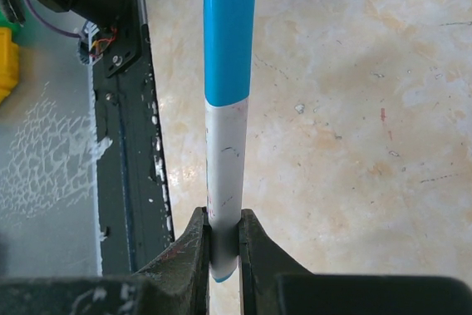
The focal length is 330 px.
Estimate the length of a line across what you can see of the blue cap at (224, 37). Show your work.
Real size: about 1.1 cm
Edge pixels: (204, 37), (252, 37)
Apparent size = 252 - 204 = 48 px
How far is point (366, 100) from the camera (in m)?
0.244
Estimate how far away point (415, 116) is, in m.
0.222
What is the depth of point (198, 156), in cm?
33.5
